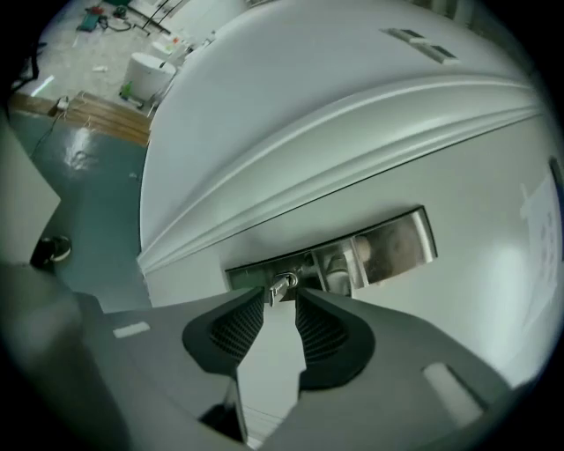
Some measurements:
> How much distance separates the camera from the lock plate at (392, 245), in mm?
Roughly 130 mm.
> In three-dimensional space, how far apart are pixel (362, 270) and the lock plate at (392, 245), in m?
Roughly 0.047 m.
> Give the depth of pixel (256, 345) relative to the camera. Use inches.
Roughly 8.5 in.
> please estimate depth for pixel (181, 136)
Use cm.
Roughly 30.8 cm.
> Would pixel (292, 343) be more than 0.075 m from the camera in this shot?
Yes.
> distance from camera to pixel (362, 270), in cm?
Roughly 14.1 cm.
